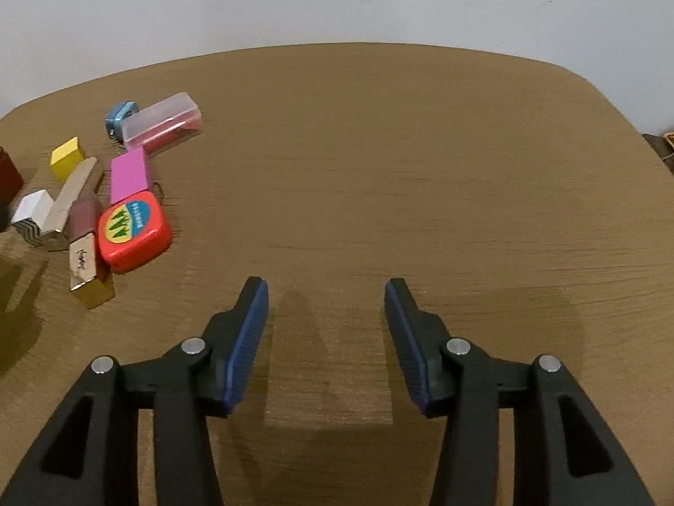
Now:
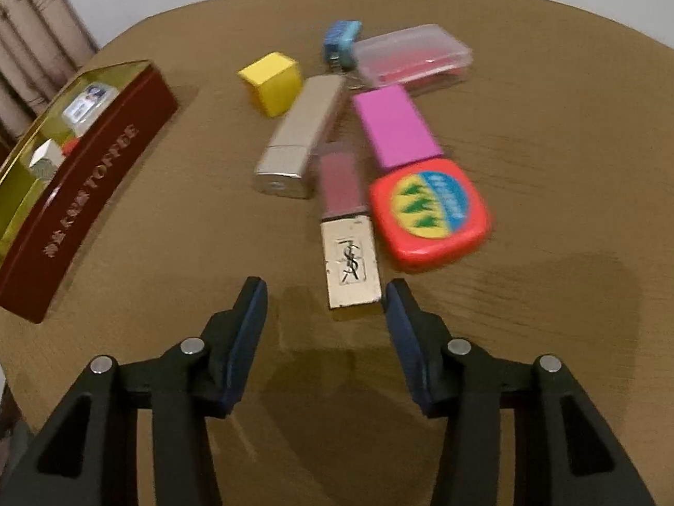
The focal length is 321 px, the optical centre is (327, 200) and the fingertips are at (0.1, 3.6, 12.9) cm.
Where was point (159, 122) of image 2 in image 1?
[10, 196]
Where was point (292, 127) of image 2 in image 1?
[64, 194]
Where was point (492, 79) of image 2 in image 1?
[223, 125]
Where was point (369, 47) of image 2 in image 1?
[134, 120]
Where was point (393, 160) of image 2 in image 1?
[116, 199]
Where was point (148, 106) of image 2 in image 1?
[1, 184]
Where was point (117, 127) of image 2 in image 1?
out of view
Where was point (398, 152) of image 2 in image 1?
[121, 193]
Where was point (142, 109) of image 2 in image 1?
out of view
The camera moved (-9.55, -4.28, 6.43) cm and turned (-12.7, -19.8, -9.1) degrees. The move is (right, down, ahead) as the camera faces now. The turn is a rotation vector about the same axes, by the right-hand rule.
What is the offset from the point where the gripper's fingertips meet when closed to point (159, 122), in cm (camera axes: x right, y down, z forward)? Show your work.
Match in image 1: (10, 196)
Lens distortion: too large to triangulate
Depth ≈ 22.7 cm
Right of the camera ≈ -13.5 cm
Down from the camera ≈ -6.3 cm
Offset = (right, down, depth) − fingertips = (-13.5, -6.3, 22.7) − (0.1, 3.6, 12.9) = (-13.6, -9.9, 9.8) cm
Between the fingers? no
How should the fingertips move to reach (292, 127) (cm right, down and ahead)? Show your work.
Match in image 1: (64, 194)
Lens distortion: too large to triangulate
Depth ≈ 16.9 cm
Right of the camera = (x − centre x) × depth / focal length = (292 − 327) × 16.9 / 321 = -1.8 cm
Down from the camera = (y − centre y) × depth / focal length = (127 − 200) × 16.9 / 321 = -3.8 cm
Offset = (right, down, depth) − fingertips = (-1.8, -3.8, 16.9) − (0.1, 3.6, 12.9) = (-1.9, -7.4, 4.0) cm
Between the fingers? no
